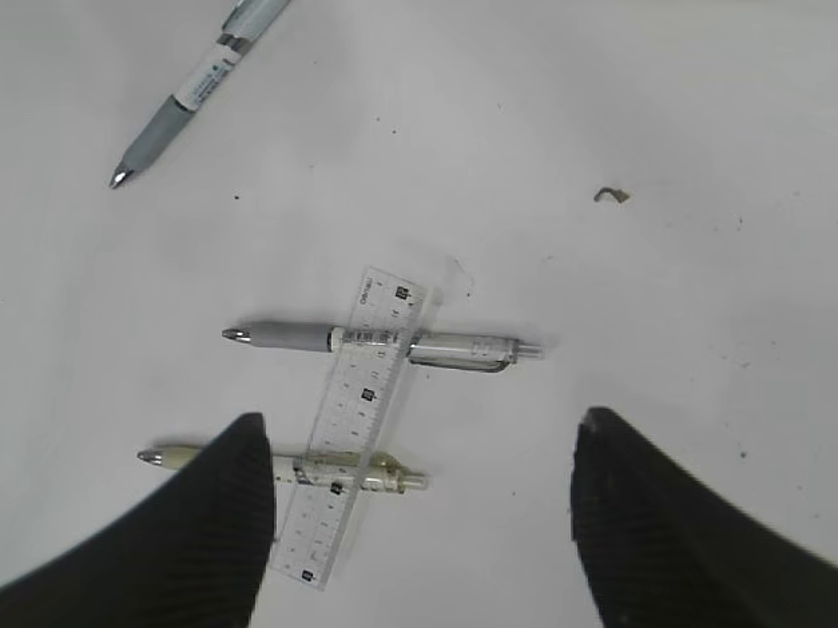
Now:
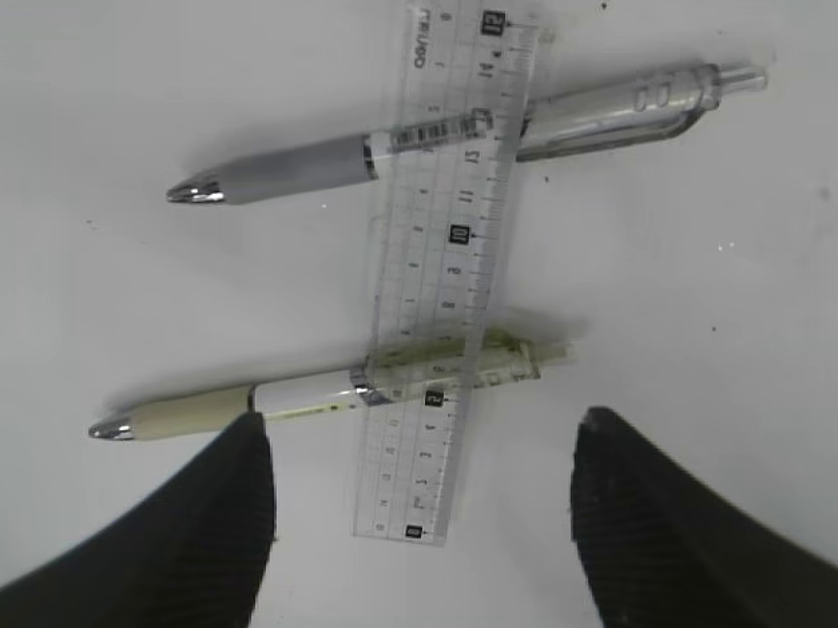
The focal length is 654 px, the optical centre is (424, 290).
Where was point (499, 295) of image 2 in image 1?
[389, 436]
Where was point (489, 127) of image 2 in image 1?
[393, 342]
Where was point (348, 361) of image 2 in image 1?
[294, 452]
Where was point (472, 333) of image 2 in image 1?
[365, 453]
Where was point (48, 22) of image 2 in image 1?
[189, 233]
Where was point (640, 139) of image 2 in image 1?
[474, 368]
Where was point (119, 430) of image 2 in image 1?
[155, 458]
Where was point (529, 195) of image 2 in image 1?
[415, 382]
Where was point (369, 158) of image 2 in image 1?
[329, 340]
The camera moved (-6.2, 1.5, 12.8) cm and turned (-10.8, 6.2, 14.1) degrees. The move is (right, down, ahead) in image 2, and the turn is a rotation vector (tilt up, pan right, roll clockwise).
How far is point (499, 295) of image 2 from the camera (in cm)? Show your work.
Same point in image 1: (389, 436)
Lens distortion: small
With the camera's turn undone = (389, 436) rotated by (10.8, -6.2, -14.1) degrees = (341, 325)
Parallax in x = 341 - 499 = -158 px
Pixels from centre = 341 - 424 = -83 px
Depth = (focal length * move right - pixels from centre * move ahead) / parallax = (654 * (-6.2) - (-83) * 12.8) / (-158) = (-4054.8 - (-1062.4)) / (-158) = -2992.4 / (-158) = 18.9 cm
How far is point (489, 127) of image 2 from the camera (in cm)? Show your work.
Same point in image 1: (393, 342)
Lens distortion: small
With the camera's turn undone = (393, 342) rotated by (10.8, -6.2, -14.1) degrees = (320, 234)
Parallax in x = 320 - 489 = -169 px
Pixels from centre = 320 - 424 = -104 px
Depth = (focal length * move right - pixels from centre * move ahead) / parallax = (654 * (-6.2) - (-104) * 12.8) / (-169) = (-4054.8 - (-1331.2)) / (-169) = -2723.6 / (-169) = 16.1 cm
